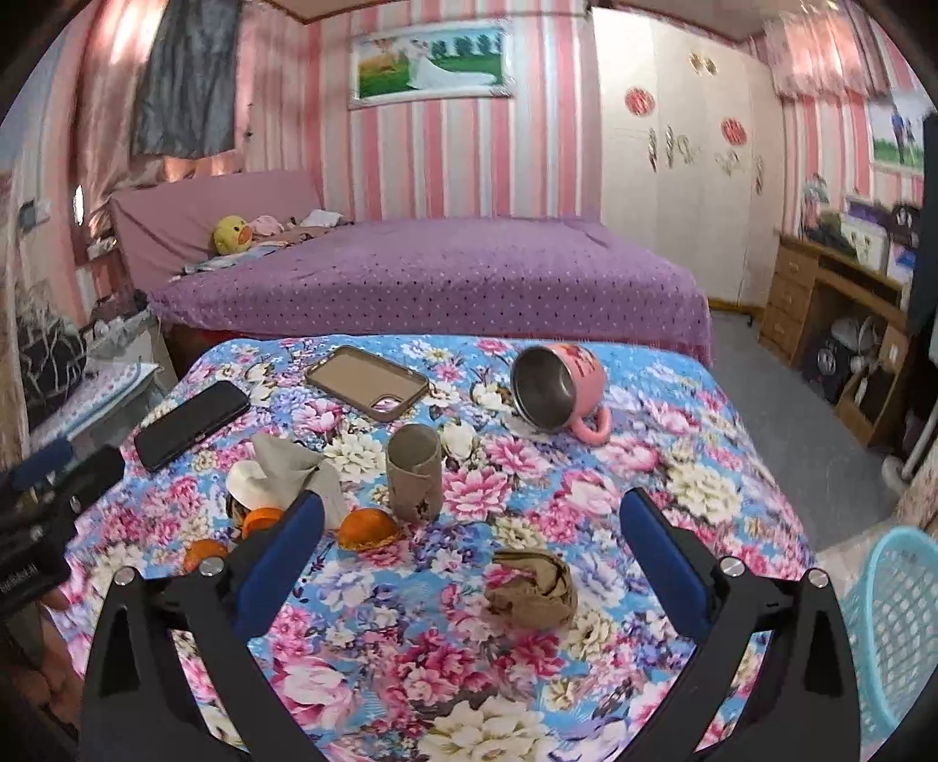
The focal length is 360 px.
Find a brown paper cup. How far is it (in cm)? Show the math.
Location: (414, 473)
Edge pixels: (387, 474), (442, 474)
Size in the image = 442 - 387 = 55 px
Physical size ≈ 3.5 cm
Depth = focal length * physical size / size in the image = 360 * 3.5 / 55 = 22.9 cm
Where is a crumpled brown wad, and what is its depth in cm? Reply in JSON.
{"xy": [531, 589], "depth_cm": 16.1}
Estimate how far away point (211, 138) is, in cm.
121.3
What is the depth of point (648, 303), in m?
0.906
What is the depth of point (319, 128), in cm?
226.4
